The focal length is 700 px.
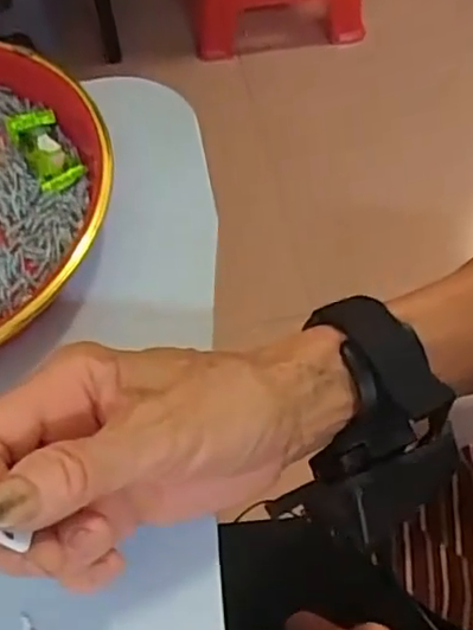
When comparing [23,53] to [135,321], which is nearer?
[135,321]

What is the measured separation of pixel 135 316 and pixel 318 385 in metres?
0.108

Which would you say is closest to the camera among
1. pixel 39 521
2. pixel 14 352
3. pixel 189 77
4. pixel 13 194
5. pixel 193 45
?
pixel 39 521

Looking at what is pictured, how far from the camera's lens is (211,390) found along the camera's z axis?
226 millimetres

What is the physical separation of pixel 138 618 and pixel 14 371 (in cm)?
12.3

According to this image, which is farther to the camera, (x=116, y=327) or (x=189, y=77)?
(x=189, y=77)

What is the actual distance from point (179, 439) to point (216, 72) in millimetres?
1591

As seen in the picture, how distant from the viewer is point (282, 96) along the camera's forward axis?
1854mm

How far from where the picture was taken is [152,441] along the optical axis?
211mm

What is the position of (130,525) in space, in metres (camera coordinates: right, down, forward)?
(-0.040, 0.080, 0.256)

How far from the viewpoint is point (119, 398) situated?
0.763 feet

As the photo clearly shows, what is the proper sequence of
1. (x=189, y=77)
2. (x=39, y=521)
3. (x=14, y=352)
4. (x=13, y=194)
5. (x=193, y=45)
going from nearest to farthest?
(x=39, y=521)
(x=14, y=352)
(x=13, y=194)
(x=189, y=77)
(x=193, y=45)

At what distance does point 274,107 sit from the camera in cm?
186.6

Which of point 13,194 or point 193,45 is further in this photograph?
point 193,45

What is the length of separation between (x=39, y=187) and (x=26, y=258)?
42mm

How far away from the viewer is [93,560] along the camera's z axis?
0.220 m

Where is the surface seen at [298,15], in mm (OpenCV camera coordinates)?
(130, -650, 1684)

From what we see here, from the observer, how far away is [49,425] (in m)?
0.228

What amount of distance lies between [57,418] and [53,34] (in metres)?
1.712

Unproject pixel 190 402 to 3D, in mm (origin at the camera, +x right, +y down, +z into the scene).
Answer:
(-15, 28, 222)

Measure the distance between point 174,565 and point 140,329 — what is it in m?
0.114

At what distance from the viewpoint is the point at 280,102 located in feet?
6.104

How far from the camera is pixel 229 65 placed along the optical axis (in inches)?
66.98
